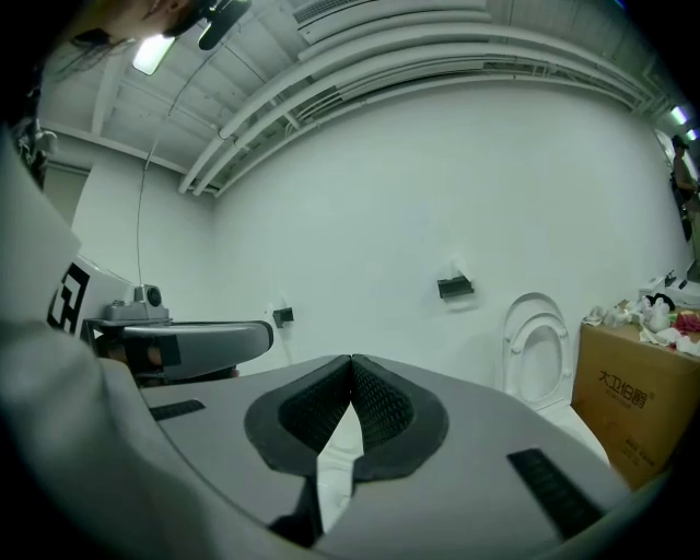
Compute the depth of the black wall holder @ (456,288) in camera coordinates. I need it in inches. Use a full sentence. The picture puts the black wall holder @ (456,288) at a depth of 30.5 inches.
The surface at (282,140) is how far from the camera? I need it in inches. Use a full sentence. In camera coordinates, the surface at (282,140) has a depth of 46.1 inches.
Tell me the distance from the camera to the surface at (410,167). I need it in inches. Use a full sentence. The estimated depth of the surface at (410,167) from the camera is 35.1 inches.
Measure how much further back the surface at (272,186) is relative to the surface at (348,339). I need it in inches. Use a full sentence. The distance from the camera to the surface at (272,186) exceeds that to the surface at (348,339) by 11.5 inches.
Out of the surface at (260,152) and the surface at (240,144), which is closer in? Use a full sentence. When the surface at (260,152) and the surface at (240,144) are compared by distance to the camera, the closer is the surface at (240,144).
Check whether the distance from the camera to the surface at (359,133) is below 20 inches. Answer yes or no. No.
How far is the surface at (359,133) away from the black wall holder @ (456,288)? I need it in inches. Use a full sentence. The distance separating the surface at (359,133) and the black wall holder @ (456,288) is roughly 49.5 inches.
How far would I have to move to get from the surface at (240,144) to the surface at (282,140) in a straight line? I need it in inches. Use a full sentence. Taking depth into account, the surface at (240,144) and the surface at (282,140) are 15.4 inches apart.
